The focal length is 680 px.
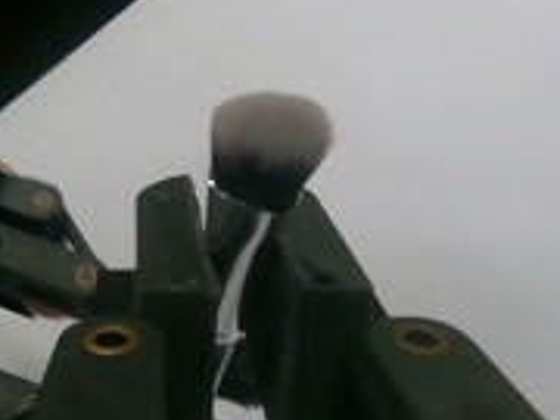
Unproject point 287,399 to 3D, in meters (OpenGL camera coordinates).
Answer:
(0.001, -0.022, -0.081)

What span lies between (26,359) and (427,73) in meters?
0.22

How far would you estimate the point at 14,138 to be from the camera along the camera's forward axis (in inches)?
17.38

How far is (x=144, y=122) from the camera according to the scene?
1.271 ft

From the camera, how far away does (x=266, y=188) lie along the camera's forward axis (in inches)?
3.15

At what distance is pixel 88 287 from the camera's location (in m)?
0.15

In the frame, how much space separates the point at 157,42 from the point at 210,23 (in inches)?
1.62

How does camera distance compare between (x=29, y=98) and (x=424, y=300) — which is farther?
(x=29, y=98)

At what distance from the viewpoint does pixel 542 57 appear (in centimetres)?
29.1

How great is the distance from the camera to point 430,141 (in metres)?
0.28

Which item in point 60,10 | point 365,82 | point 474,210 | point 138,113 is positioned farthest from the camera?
point 60,10

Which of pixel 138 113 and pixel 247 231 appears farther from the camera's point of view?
pixel 138 113

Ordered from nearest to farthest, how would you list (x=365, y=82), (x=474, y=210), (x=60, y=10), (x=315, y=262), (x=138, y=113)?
(x=315, y=262), (x=474, y=210), (x=365, y=82), (x=138, y=113), (x=60, y=10)

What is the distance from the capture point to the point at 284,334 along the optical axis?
81 millimetres

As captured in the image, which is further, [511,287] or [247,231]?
[511,287]

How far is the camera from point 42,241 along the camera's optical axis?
6.05 inches

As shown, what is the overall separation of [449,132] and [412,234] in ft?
0.17

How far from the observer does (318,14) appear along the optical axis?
0.39m

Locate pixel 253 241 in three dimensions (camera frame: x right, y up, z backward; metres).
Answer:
(-0.004, -0.004, -0.085)

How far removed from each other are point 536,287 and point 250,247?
157 mm

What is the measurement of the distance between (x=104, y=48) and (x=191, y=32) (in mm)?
81

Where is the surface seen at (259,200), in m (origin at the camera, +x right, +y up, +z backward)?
(-0.003, 0.001, -0.081)

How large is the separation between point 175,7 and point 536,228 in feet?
1.08
